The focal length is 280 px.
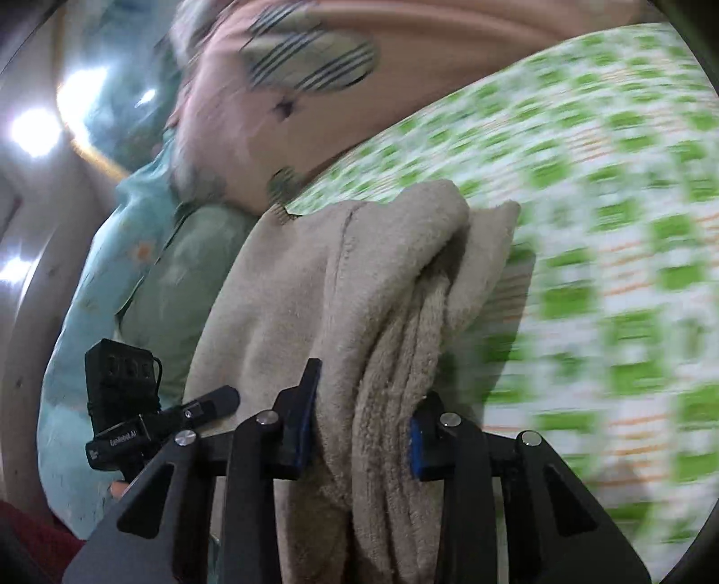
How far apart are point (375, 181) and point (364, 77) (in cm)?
15.6

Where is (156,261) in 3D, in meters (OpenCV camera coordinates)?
(-0.602, -0.105, 0.666)

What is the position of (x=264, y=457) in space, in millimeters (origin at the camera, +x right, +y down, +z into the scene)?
(-27, 48, 69)

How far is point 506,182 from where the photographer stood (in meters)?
0.18

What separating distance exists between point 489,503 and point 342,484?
58 millimetres

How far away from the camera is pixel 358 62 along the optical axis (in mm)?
271

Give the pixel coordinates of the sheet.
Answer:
(607,252)

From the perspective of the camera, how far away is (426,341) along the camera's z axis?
0.10 metres

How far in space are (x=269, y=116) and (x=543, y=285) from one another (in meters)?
0.46

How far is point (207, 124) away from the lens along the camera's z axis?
16.71 inches

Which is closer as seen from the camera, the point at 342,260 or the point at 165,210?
the point at 342,260

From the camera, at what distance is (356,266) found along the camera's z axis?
0.442 ft

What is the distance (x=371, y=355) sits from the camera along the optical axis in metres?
0.11

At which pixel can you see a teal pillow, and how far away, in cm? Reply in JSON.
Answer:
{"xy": [135, 252], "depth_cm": 62.3}

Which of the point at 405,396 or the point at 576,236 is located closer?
the point at 405,396

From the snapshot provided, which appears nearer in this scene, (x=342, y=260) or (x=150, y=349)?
(x=342, y=260)

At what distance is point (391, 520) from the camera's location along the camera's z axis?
0.248 feet

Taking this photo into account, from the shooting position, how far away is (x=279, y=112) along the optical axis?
366mm

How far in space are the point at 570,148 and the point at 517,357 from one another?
0.16 meters
